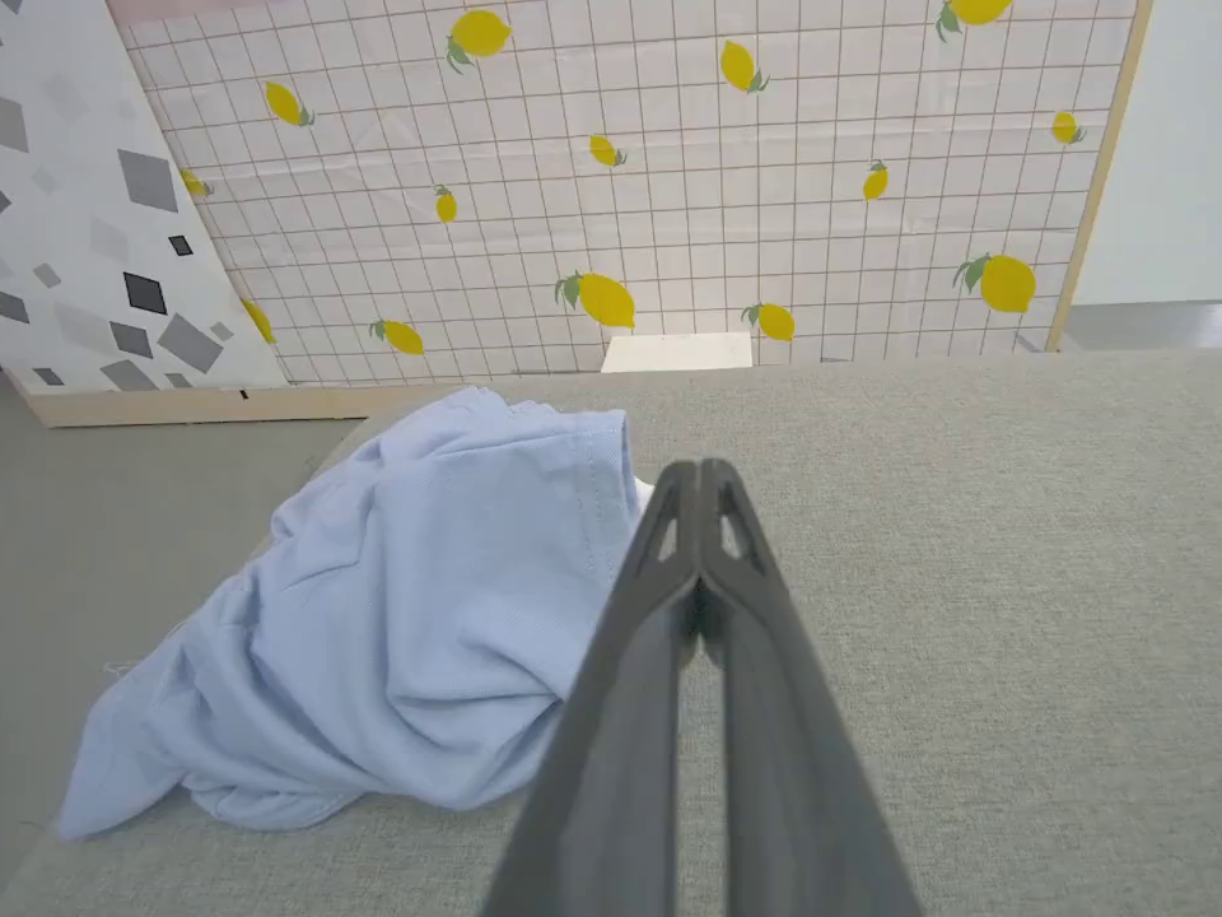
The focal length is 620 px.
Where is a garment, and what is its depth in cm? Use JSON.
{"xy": [368, 666], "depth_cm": 19.9}
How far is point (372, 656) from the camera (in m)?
0.20
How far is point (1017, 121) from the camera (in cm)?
78.3
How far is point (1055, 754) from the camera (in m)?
0.21
